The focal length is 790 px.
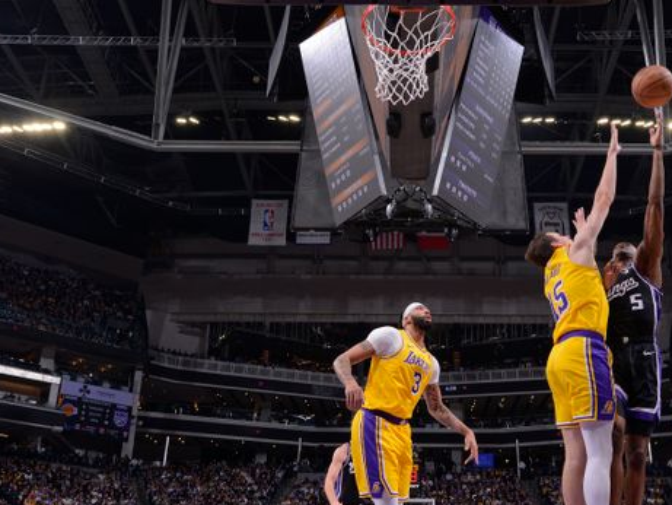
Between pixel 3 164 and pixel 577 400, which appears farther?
pixel 3 164

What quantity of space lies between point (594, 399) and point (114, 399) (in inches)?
1230

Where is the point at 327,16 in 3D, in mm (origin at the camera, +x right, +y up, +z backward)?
(-135, 4237, -14629)

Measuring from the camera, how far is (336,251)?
3636 cm

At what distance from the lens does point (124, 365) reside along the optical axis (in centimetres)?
3521

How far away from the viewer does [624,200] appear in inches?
1271

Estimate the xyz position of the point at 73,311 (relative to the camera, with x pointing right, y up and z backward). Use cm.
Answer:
(-1125, -258, -3531)

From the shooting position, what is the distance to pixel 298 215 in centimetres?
1465

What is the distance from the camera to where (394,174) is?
42.3 feet

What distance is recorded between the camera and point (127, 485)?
1229 inches

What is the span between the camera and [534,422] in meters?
37.6

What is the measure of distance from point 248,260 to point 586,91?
1797 cm

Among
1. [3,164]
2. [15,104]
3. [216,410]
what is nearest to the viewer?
[15,104]

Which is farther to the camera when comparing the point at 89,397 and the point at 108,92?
the point at 89,397

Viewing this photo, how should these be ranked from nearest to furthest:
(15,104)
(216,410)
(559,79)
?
(15,104)
(559,79)
(216,410)

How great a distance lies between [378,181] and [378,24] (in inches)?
99.8

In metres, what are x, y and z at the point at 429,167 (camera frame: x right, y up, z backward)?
(1.52, 1.38, -12.83)

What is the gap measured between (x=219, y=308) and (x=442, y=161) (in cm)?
2608

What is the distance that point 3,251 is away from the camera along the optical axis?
35.9m

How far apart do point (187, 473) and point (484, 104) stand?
2546 cm

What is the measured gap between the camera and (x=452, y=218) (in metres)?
13.2

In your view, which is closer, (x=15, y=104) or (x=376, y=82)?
(x=376, y=82)

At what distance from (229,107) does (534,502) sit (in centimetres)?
1964
